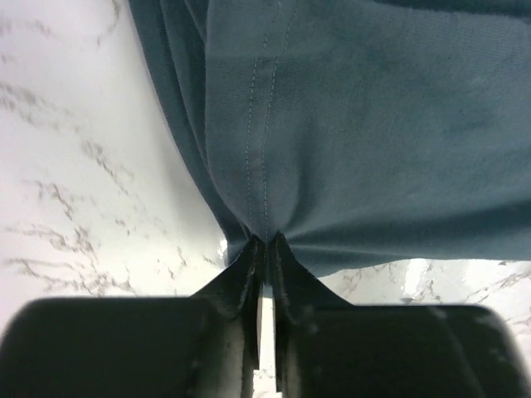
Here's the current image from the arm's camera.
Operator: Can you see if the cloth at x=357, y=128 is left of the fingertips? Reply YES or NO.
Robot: NO
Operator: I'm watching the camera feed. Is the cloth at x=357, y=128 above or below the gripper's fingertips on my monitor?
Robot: above
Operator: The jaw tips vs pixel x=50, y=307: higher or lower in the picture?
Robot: higher
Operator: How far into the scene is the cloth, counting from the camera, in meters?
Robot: 0.130 metres
